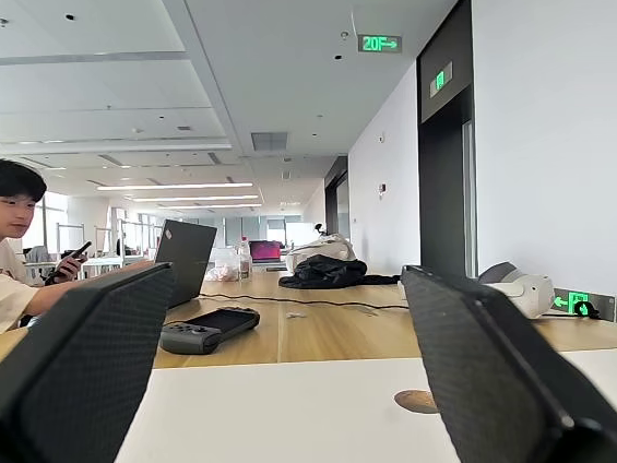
<question>Estimate the real-world distance between pixel (247, 351) and pixel (598, 25). Use millimetres. Roughly is fine. Don't use digits.</question>
<answer>one thousand eight hundred sixteen millimetres</answer>
<question>I'd like to know the distance between pixel (324, 388) and pixel (189, 405). Use millimetres. Roughly is fine. Don't use digits.</question>
<answer>one hundred forty-three millimetres</answer>
<question>In this image, which is closer: pixel (324, 388) or pixel (380, 431)?</question>
<answer>pixel (380, 431)</answer>
<question>Is the separation between pixel (25, 185) and the camera under 600 millimetres? Yes or no?</question>
<answer>no</answer>
